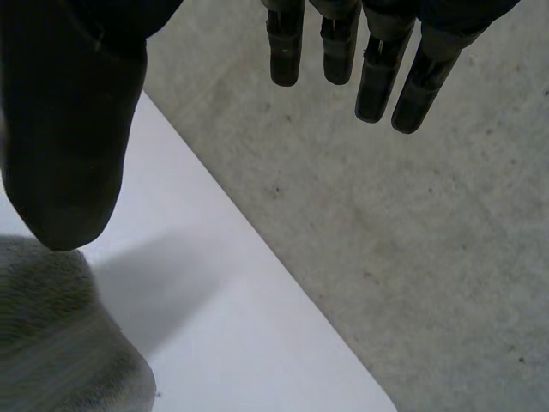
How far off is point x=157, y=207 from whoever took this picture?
42.6 cm
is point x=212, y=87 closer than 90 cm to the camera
yes
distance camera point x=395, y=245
52.3 cm
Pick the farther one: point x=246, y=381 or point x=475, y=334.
point x=475, y=334
